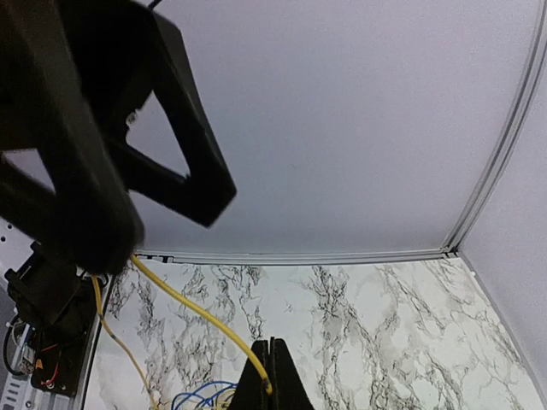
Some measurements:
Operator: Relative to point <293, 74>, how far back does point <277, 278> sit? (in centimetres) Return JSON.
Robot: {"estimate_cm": 9.1}
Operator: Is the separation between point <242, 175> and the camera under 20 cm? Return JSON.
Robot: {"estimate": false}
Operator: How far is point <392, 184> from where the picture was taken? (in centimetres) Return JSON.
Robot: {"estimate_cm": 51.5}
